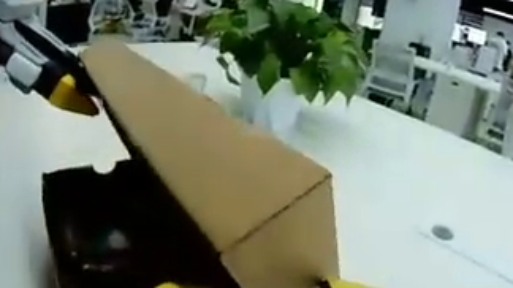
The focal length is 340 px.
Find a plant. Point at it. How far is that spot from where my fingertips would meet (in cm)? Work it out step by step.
Where the fingertips would meet: pixel (297, 259), depth ≈ 12.8 cm
Plant: pixel (277, 40), depth ≈ 63.7 cm
Ahead = object depth - fingertip depth = 63.7 - 12.8 = 50.9 cm
Right of the fingertips ≈ 0.5 cm
Down from the fingertips ≈ -21.5 cm
Total distance = √(ahead² + right² + down²) = √(50.9² + 0.5² + (-21.5)²) = 55.3 cm
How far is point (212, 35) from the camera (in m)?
0.699
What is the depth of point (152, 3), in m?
5.211
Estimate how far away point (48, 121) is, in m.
0.613
